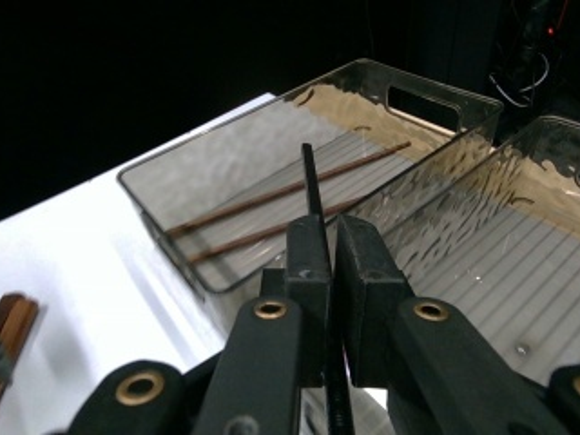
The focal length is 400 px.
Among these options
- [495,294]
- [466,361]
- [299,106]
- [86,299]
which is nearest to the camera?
[466,361]

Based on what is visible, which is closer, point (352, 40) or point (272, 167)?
point (272, 167)

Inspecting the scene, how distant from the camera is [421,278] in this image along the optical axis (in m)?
0.281

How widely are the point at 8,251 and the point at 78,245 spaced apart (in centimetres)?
7.0

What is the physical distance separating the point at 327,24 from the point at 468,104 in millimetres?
1034

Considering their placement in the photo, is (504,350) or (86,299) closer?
(504,350)

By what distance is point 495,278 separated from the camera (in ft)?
0.893

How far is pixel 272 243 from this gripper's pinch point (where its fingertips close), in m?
0.213

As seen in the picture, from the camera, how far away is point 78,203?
402 mm

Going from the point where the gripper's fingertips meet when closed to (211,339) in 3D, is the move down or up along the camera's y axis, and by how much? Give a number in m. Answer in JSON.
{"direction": "down", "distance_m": 0.077}

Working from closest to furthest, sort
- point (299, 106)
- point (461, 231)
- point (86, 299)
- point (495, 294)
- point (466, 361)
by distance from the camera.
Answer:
point (466, 361)
point (495, 294)
point (461, 231)
point (86, 299)
point (299, 106)

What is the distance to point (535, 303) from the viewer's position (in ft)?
0.834

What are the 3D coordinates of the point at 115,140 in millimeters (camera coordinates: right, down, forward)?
(-423, -186, 947)

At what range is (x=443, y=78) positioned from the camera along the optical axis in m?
1.271

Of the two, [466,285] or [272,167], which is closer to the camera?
[466,285]

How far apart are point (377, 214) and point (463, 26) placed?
1.134m

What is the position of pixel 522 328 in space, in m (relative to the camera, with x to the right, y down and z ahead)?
(0.144, 0.069, 0.243)

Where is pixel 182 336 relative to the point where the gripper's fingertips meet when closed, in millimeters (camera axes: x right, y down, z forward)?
(-83, 76, 161)

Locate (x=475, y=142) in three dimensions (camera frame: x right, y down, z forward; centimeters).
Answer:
(13.8, -5.6, 29.3)

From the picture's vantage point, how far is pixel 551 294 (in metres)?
0.258

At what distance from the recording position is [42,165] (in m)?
0.863

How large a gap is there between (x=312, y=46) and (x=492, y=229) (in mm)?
1076

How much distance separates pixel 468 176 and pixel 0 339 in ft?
1.106

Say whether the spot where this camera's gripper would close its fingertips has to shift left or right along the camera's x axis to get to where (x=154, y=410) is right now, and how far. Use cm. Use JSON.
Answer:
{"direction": "left", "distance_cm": 2.6}

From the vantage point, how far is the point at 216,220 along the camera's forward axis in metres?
0.351

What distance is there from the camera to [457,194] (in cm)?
24.9

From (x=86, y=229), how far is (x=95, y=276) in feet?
0.223
